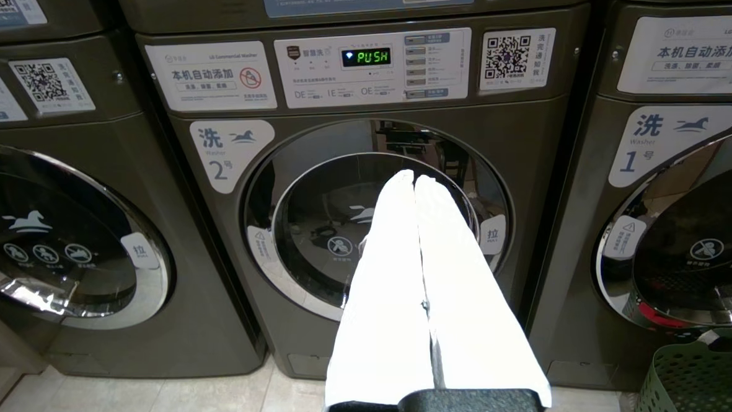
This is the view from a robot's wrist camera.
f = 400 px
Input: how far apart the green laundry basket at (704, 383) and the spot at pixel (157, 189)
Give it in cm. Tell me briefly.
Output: Straight-line distance, the green laundry basket at (704, 383) to the spot at pixel (157, 189): 128.8 cm.
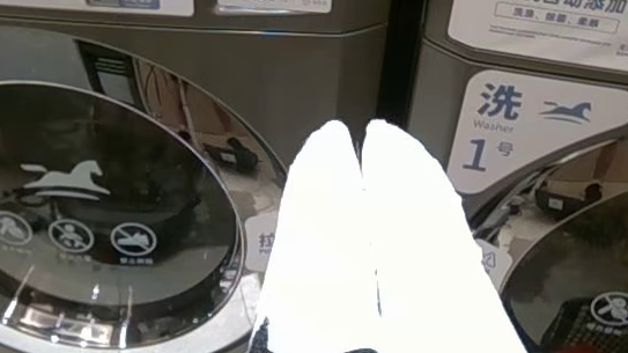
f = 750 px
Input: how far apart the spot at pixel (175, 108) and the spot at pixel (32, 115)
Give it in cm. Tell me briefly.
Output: Straight-line distance, the spot at pixel (175, 108) to the spot at pixel (32, 115): 15.5 cm.
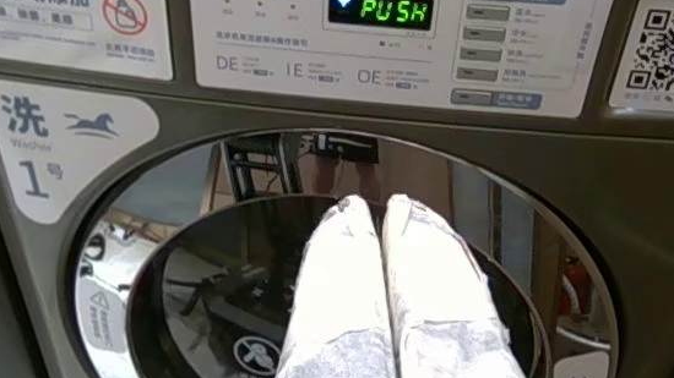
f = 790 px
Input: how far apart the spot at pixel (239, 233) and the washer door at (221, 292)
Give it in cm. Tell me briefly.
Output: Straight-line distance, the spot at pixel (239, 233) to the washer door at (221, 292): 8.3 cm.
